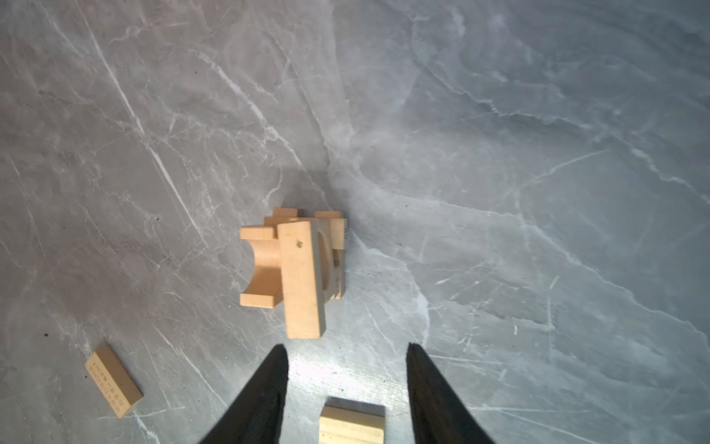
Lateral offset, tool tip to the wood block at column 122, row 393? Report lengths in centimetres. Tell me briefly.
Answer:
25.2 cm to the left to line up with the wood block at column 122, row 393.
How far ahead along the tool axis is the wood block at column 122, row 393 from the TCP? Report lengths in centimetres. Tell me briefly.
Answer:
Close to 10.8 cm.
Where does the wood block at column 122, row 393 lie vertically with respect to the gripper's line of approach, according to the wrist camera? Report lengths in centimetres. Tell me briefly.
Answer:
Roughly 20.9 cm down.
